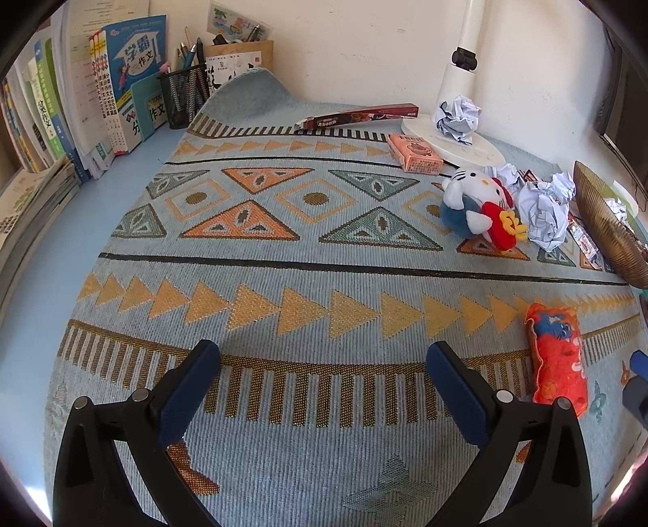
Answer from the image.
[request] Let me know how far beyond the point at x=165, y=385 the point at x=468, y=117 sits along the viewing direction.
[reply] 15.7 cm
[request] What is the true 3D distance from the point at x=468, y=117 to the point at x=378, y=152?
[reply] 13.7 cm
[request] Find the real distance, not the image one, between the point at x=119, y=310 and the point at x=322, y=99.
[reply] 39.1 cm
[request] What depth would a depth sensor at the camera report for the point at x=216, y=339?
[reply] 11.7 cm
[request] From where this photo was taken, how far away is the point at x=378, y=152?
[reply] 24.1 cm
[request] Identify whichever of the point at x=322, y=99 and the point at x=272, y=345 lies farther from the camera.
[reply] The point at x=322, y=99
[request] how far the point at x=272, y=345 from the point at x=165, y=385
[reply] 5.8 cm
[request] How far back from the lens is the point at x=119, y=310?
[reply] 11.9 cm
